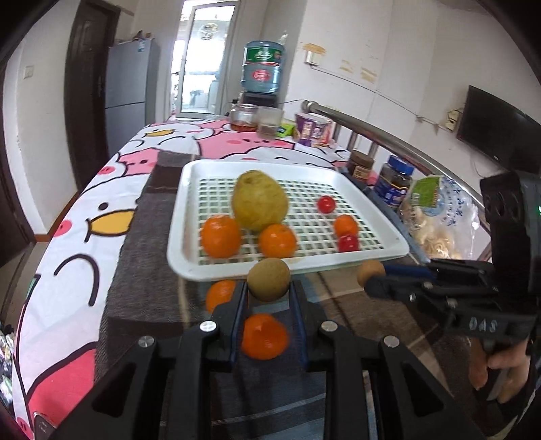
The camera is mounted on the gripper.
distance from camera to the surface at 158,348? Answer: 0.065 m
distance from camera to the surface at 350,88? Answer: 1.082 m
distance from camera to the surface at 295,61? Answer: 0.928 m
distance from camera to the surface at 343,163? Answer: 0.623 m
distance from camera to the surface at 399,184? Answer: 0.362 m
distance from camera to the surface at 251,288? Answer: 0.116 m
